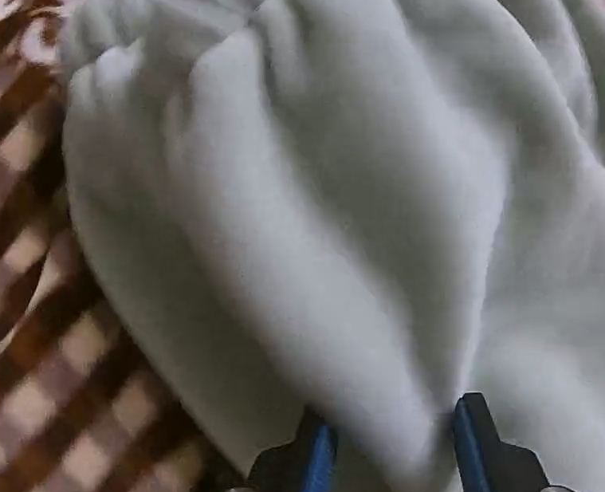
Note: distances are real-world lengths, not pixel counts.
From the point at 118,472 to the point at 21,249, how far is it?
0.088 metres

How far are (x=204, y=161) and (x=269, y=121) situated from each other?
0.072 ft

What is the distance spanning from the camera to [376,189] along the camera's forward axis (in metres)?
0.128

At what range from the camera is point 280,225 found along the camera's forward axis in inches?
4.96

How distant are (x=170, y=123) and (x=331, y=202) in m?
0.052

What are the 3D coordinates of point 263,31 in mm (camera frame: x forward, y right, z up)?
(135, -13, 63)

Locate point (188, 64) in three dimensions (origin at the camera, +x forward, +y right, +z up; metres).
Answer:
(0.135, -0.035, 0.053)

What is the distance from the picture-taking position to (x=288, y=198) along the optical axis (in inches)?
5.10

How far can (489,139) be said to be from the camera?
13.5 centimetres

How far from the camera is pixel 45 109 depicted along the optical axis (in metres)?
0.168

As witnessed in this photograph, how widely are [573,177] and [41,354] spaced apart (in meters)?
0.190

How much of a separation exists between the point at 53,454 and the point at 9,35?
0.166 metres

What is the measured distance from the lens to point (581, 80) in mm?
146

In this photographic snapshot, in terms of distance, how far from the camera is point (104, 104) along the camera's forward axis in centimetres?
14.6

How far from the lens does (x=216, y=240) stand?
12.5 centimetres

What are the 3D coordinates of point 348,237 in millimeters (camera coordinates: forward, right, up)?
(130, 12, 2)

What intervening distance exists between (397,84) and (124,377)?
0.431 feet

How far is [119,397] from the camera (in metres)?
0.161
